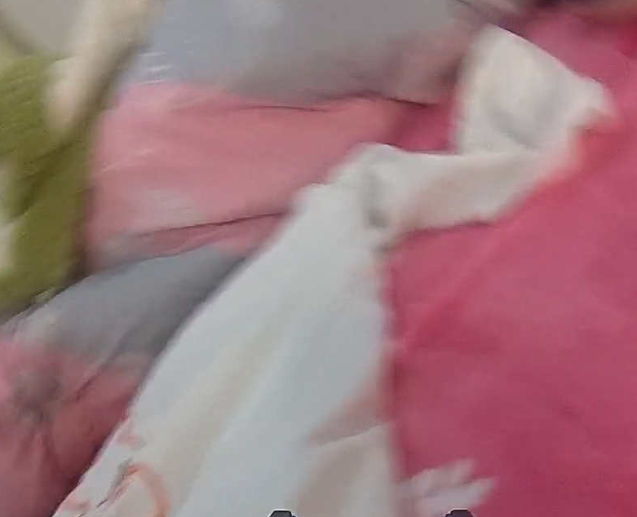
Seen from the camera, the sweatshirt at (261, 409) lies at a depth of 12.5 inches.
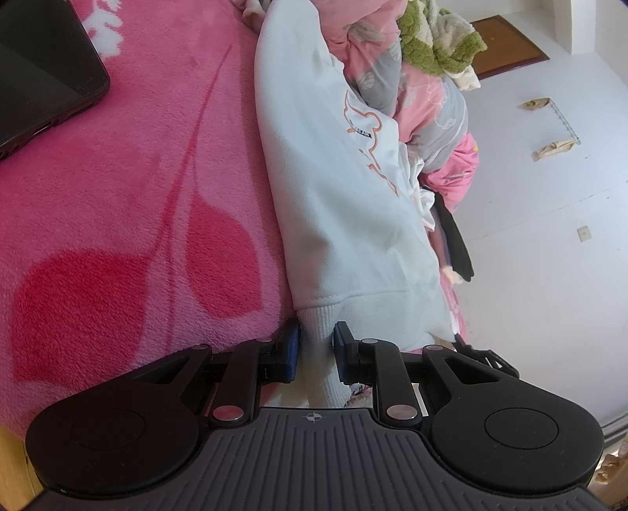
Seen from the camera, the pink flowered blanket at (118, 204) lies at a depth of 3.2 inches.
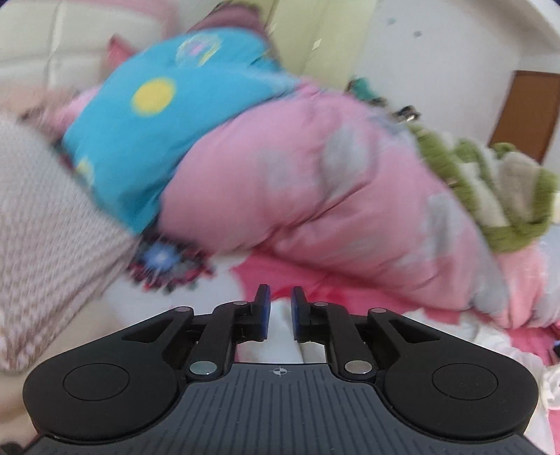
Seen from the camera, the pink quilt at (315, 196) lies at a depth of 12.9 inches.
